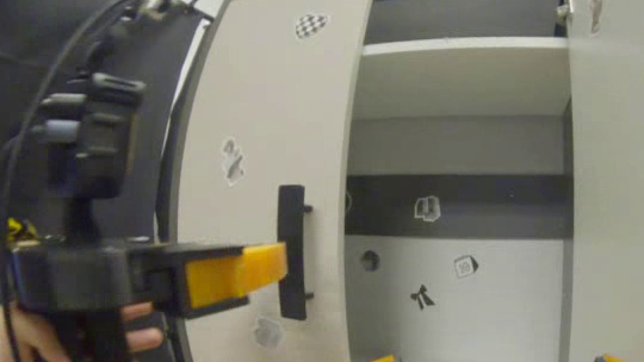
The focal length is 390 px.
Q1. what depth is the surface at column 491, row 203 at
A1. 54.8 cm

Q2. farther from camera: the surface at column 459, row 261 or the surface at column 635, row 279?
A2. The surface at column 459, row 261

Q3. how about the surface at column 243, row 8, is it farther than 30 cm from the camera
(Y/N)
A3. Y

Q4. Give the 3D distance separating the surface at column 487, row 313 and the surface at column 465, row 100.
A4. 38.0 cm

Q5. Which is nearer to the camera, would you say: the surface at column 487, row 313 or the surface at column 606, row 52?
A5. The surface at column 606, row 52

